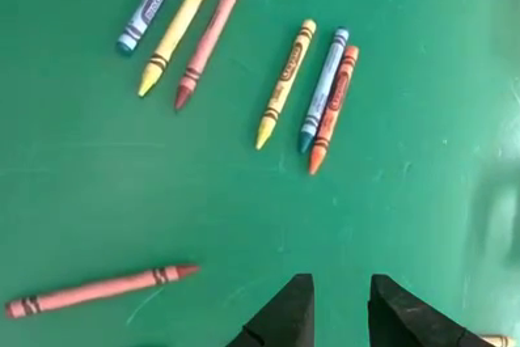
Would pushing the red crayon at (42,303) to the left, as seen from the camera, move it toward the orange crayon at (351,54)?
no
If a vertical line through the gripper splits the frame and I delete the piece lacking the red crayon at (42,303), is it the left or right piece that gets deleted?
right
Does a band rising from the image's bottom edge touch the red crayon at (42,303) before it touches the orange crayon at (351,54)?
yes
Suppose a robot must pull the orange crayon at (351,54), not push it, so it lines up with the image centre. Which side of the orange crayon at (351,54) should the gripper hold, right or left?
left
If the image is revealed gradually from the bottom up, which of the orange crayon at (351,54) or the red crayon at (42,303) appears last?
the orange crayon
